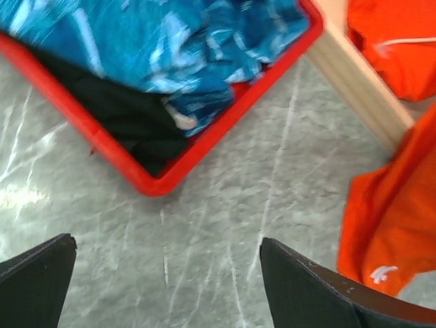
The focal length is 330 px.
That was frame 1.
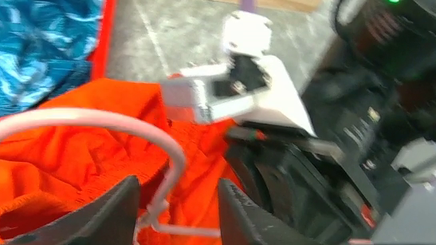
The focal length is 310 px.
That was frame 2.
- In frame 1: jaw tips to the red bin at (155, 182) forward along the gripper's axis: 105 mm
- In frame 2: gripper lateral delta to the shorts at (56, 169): 126 mm left
